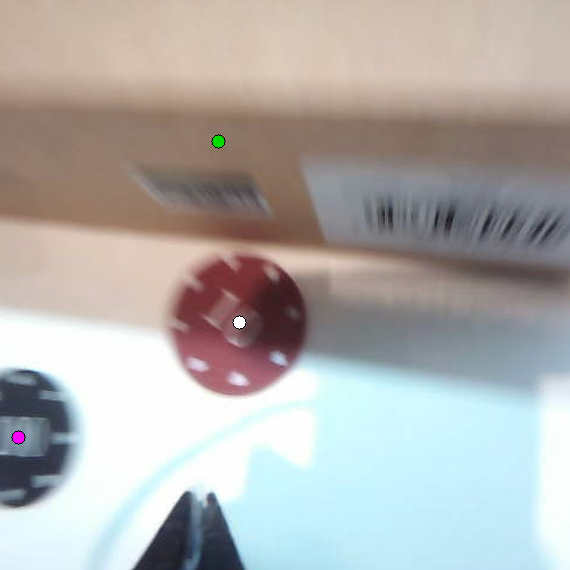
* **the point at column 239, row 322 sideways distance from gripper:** right: 0.5 centimeters
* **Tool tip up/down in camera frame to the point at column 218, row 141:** up
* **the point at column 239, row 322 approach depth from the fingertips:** 5.5 centimeters
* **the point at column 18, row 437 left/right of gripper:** left
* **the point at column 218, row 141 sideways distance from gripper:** right: 0.3 centimeters
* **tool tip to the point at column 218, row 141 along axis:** 2.8 centimeters
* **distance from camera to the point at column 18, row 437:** 15.4 centimeters
